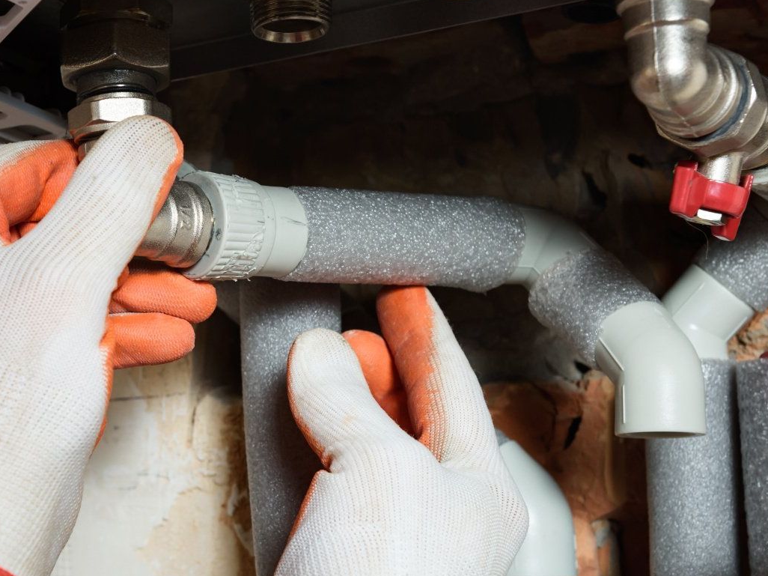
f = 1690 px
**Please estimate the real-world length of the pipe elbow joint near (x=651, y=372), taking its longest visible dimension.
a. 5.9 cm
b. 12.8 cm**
a

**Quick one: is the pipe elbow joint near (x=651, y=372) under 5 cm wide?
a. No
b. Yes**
b

